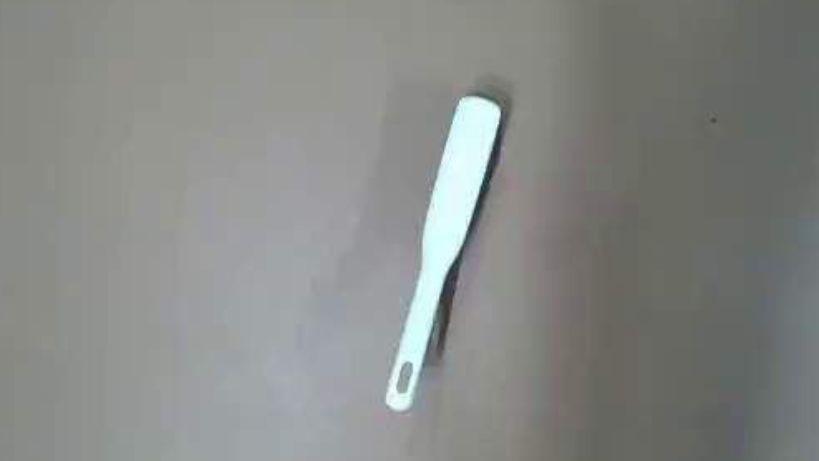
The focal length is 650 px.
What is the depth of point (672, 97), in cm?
58.5
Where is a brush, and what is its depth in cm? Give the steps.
Location: (440, 251)
Edges: (394, 408), (483, 97)
Span in the image = √((483 - 394)² + (408 - 97)²) = 323 px
Real span ≈ 27.8 cm
Distance = focal length × real span / span in the image = 650 × 27.8 / 323 = 55.9 cm
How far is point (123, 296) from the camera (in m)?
0.628
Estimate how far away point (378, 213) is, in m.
0.609
